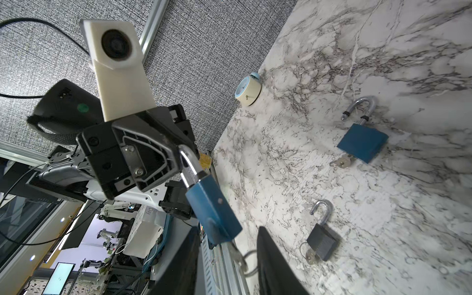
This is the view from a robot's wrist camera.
If this photo were rotated 180 degrees, which side would the small black padlock seen at x=322, y=242 be on, left or right?
[A] right [B] left
-> B
Placing a thin print of this photo face up on a lightbox and looking down, which side would the blue padlock seen at x=362, y=141 appear on: left or right?
[A] right [B] left
-> A
Coming at the small black padlock seen at x=322, y=242 from the side nearest the gripper: is that from the right or left in the image?
[A] right [B] left
-> B
